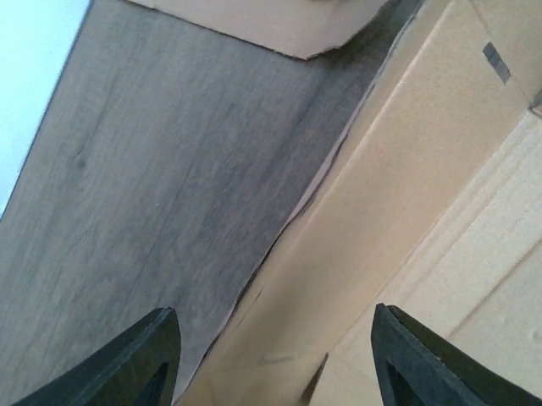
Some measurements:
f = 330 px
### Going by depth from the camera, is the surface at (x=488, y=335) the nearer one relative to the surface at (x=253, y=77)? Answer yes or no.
yes

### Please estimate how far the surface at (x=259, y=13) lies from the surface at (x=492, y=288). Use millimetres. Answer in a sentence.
distance from the surface at (x=259, y=13) to the surface at (x=492, y=288) is roughly 263mm

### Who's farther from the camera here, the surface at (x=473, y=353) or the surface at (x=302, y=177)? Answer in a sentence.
Between the surface at (x=473, y=353) and the surface at (x=302, y=177), the greater distance from the camera belongs to the surface at (x=302, y=177).

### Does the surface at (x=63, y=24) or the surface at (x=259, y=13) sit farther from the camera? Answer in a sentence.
From the camera's viewpoint, the farther of the surface at (x=63, y=24) and the surface at (x=259, y=13) is the surface at (x=63, y=24).

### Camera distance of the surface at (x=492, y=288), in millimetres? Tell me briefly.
From the lens, the surface at (x=492, y=288) is about 195mm away.

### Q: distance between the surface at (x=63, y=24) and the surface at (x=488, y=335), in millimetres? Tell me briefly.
Straight-line distance, the surface at (x=63, y=24) to the surface at (x=488, y=335): 518mm.

